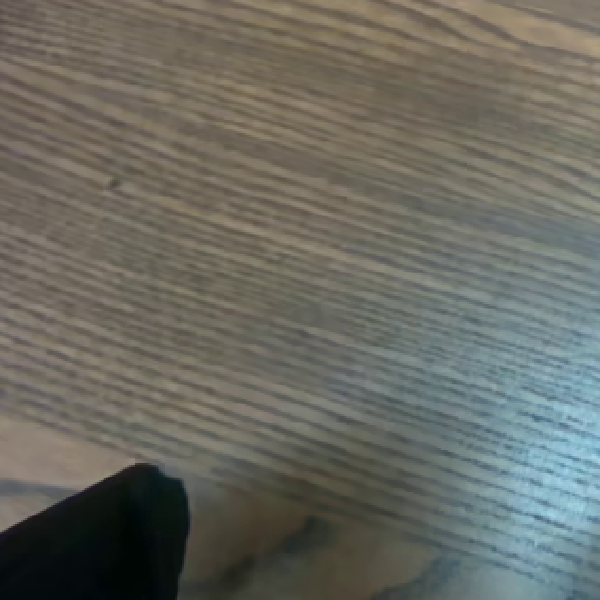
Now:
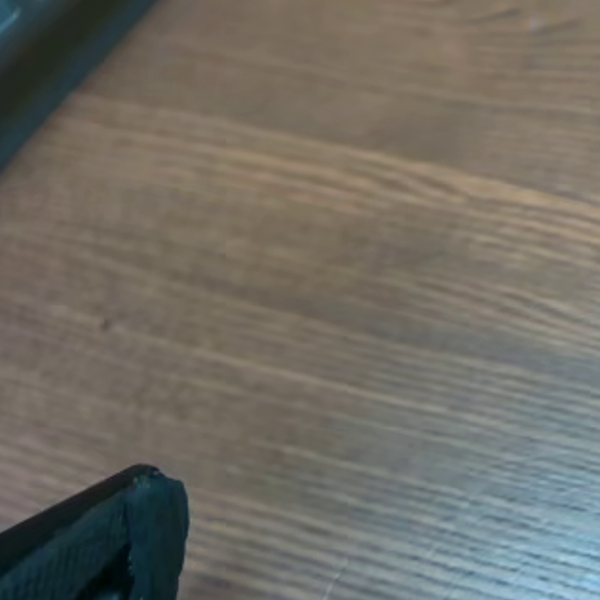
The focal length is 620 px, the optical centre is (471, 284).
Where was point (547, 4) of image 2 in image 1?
out of view
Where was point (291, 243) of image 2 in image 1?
[316, 94]
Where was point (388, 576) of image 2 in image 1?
[418, 469]
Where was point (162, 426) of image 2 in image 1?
[179, 298]
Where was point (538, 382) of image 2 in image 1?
[590, 270]
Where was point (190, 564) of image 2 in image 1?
[214, 445]
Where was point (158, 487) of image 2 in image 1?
on the gripper
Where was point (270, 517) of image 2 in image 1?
[295, 401]
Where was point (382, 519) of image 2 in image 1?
[413, 410]
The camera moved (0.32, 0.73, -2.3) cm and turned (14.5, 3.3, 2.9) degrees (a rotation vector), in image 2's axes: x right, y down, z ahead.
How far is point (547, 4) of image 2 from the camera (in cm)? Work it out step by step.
Same point in image 1: out of view, so can't triangulate
Depth by eye ≈ 31.4 cm
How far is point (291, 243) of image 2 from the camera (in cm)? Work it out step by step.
Same point in image 1: (316, 94)
Lens distortion: small
With the camera's turn undone = (316, 94) rotated by (-14.5, -3.3, -2.9) degrees = (279, 263)
Parallax in y = 263 − 243 = 20 px
Pixels from centre = 263 − 284 = -21 px
Depth = (focal length × move down − pixels from centre × move ahead) ÷ parallax = (620 × 0.73 − (-21) × (-2.3)) ÷ 20 = (452.6 − 48.3) ÷ 20 = 404.3 ÷ 20 = 20.2 cm
